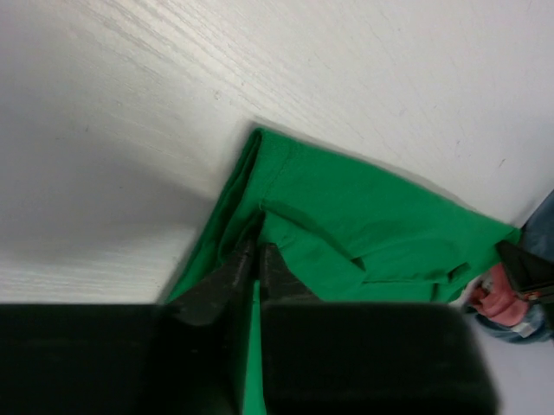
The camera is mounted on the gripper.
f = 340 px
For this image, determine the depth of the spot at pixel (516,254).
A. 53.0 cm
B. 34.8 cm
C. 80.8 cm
A

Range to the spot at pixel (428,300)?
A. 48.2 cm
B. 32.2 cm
A

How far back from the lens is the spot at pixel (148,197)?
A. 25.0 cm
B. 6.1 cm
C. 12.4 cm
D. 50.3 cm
C

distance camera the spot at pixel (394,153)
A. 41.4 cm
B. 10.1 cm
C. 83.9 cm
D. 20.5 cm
D

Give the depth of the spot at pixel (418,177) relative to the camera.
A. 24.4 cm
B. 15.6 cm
A

